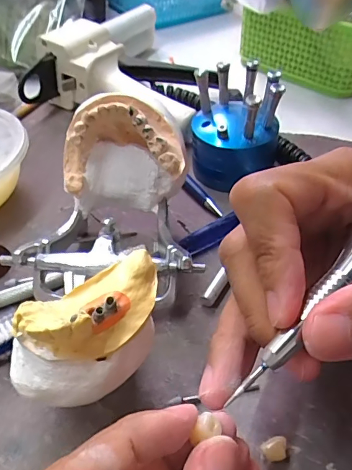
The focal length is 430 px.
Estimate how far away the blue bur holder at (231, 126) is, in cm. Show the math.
Opposite edges: (246, 63), (228, 192)
Real span: about 8.8 cm
Span in the image = sqrt((246 - 228)^2 + (192 - 63)^2) = 130 px
Distance from the camera = focal length * real span / span in the image = 430 * 8.8 / 130 = 29.1 cm
